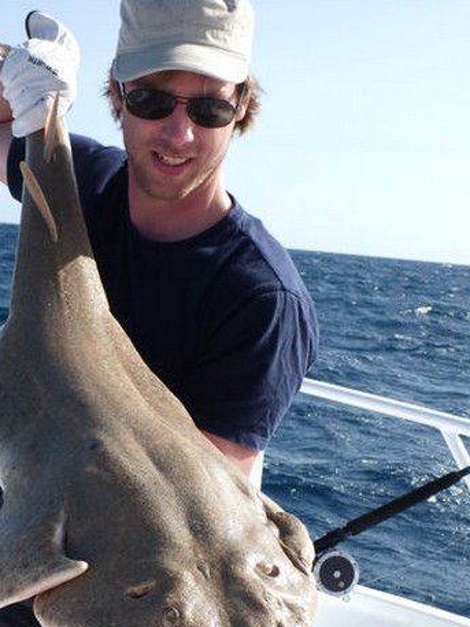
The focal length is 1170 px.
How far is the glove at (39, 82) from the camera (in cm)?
137.0
